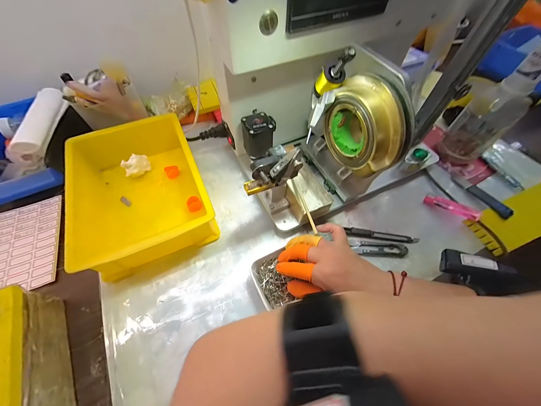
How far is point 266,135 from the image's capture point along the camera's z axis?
36.6cm

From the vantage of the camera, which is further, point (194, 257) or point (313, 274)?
point (194, 257)

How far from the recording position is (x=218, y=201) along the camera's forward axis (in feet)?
1.307

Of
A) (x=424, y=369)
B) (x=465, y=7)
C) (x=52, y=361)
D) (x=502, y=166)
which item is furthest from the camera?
(x=502, y=166)

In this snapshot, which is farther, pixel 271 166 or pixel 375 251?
pixel 375 251

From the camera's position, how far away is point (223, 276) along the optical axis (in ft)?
1.090

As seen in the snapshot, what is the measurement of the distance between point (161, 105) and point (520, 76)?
611mm

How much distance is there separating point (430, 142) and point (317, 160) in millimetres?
298

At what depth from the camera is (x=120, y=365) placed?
27.5 cm

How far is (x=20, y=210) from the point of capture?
0.375 metres

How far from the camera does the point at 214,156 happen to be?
461 mm

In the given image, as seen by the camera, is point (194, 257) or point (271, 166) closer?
point (271, 166)

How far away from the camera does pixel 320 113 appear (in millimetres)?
271

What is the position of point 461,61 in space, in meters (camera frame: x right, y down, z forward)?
(0.269, -0.200, 0.322)

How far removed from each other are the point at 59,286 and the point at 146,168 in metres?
0.216

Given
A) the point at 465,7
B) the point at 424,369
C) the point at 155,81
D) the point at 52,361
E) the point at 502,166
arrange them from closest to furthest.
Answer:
the point at 424,369, the point at 52,361, the point at 465,7, the point at 502,166, the point at 155,81

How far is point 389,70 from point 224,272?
327mm

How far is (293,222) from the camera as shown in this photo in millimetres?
357

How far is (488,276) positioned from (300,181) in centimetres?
27.2

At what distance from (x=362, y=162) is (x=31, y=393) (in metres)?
0.412

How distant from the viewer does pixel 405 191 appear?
1.415 ft

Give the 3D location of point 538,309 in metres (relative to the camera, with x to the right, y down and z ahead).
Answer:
(0.121, 0.048, 0.102)

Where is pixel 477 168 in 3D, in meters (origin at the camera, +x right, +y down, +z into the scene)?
(0.401, -0.066, 0.442)
